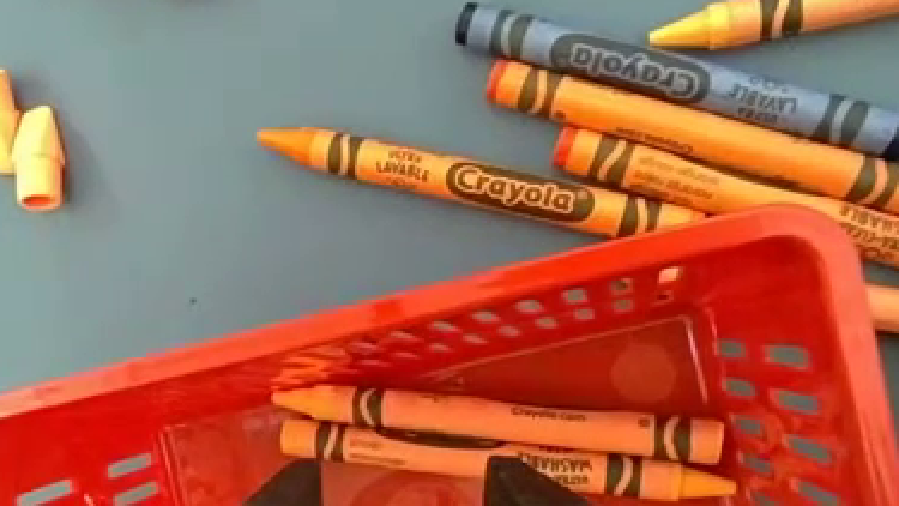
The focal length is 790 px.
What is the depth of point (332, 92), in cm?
16.8
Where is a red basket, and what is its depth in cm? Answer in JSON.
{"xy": [703, 320], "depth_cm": 14.6}
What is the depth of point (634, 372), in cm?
15.3
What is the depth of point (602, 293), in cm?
11.8
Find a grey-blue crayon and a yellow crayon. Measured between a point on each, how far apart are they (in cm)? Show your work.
Grey-blue crayon: at (835, 118), depth ≈ 13.4 cm
Yellow crayon: at (638, 435), depth ≈ 14.5 cm
Difference in the image plane ≈ 6.3 cm
Depth difference = 14.5 - 13.4 = 1.1 cm
Total distance = √(difference in the image plane² + depth difference²) = √(6.3² + 1.1²) = 6.4 cm
